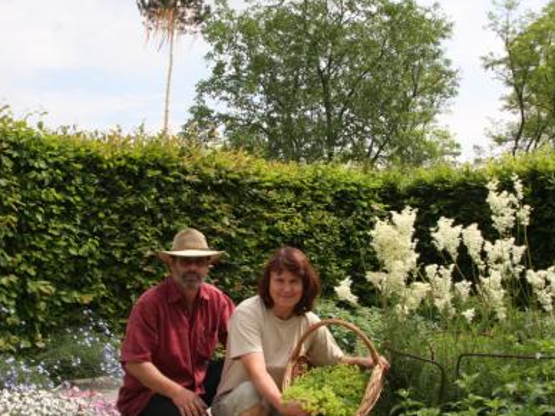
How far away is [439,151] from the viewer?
86.3 ft

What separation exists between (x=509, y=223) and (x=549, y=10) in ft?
90.8

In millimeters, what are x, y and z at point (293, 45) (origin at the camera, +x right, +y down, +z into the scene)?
(556, -5774, 24920)

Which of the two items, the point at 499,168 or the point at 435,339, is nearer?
the point at 435,339

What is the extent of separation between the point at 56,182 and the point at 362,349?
3256 millimetres

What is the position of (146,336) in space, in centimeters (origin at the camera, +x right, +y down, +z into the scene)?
(-68, 67, 363)

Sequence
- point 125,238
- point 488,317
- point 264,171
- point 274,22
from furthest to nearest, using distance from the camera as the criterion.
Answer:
point 274,22
point 264,171
point 125,238
point 488,317

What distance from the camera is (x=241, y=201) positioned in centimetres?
787

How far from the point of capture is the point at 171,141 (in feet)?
24.4

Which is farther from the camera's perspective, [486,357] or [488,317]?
[488,317]

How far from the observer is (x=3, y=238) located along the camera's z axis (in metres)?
6.02

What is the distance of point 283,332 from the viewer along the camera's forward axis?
365 centimetres

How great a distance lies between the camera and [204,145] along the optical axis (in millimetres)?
8118

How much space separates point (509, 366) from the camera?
3.14 meters

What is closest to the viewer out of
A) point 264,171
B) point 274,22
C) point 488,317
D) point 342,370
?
point 342,370

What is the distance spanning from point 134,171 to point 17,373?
2.35 meters

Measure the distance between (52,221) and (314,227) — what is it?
3.42 meters

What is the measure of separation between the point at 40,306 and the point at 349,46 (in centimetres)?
2034

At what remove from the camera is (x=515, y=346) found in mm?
3529

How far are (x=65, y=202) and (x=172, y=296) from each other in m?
3.11

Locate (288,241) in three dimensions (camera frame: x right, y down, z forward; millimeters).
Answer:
(137, 405, 8370)

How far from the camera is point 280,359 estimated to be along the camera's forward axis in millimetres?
3634

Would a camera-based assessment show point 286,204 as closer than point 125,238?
No
